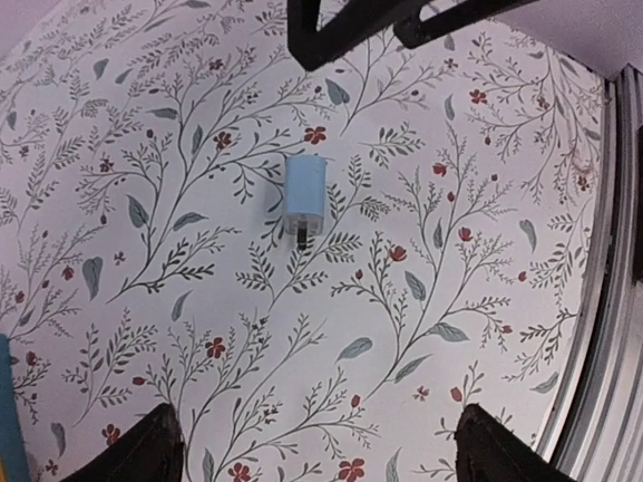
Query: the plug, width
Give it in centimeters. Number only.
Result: 2.6
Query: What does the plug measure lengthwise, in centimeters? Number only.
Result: 6.5
